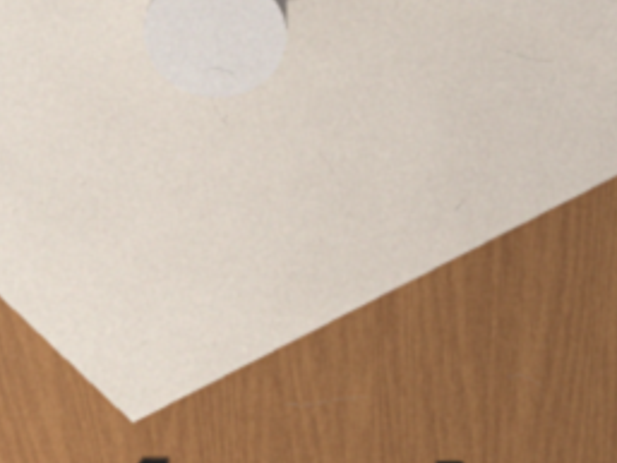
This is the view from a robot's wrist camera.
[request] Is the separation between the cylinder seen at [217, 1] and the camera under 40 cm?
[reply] Yes
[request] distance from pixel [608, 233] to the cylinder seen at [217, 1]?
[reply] Approximately 15.3 cm
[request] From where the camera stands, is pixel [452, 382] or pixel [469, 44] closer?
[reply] Pixel [469, 44]
